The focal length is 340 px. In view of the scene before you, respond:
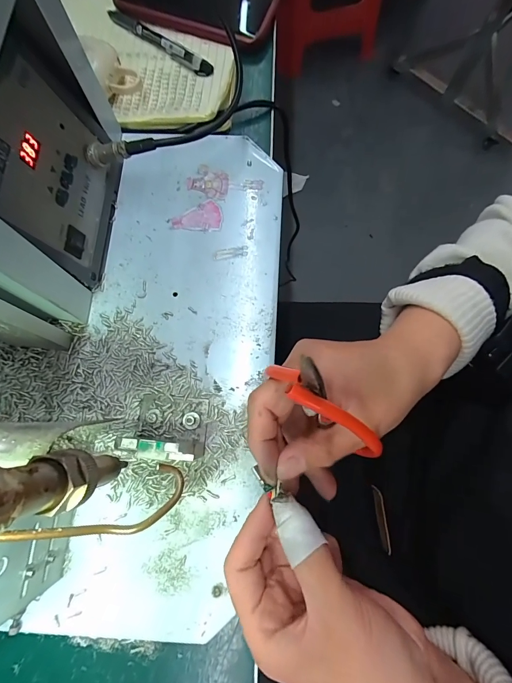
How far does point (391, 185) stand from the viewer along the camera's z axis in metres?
1.23

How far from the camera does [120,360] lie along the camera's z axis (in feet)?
0.85

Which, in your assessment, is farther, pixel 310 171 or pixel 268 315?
pixel 310 171

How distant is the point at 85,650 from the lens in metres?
0.22

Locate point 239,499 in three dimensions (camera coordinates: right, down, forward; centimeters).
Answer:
(-1.2, 11.0, 23.2)

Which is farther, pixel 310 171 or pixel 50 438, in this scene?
pixel 310 171

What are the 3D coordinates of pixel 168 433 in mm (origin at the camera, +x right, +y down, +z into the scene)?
(-63, 66, 241)

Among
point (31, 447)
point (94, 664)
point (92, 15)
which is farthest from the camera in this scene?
point (92, 15)

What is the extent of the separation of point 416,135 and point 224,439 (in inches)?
52.73

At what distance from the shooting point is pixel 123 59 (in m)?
0.36

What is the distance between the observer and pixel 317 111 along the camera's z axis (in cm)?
132.3

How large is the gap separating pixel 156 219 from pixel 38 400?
0.17m

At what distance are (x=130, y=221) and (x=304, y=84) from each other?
1.28 m

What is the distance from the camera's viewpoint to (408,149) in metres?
1.18

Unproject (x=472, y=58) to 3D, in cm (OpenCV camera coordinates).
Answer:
(65.4, -85.4, 101.4)

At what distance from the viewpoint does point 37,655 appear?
0.22m

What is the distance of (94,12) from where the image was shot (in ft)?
1.20

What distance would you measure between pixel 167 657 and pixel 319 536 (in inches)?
6.41

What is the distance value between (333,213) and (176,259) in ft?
3.84

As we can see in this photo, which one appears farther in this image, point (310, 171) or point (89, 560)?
point (310, 171)

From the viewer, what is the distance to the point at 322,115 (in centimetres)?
133.8

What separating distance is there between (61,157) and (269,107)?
200mm

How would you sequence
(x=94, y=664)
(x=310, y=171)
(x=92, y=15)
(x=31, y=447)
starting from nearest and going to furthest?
(x=31, y=447) → (x=94, y=664) → (x=92, y=15) → (x=310, y=171)
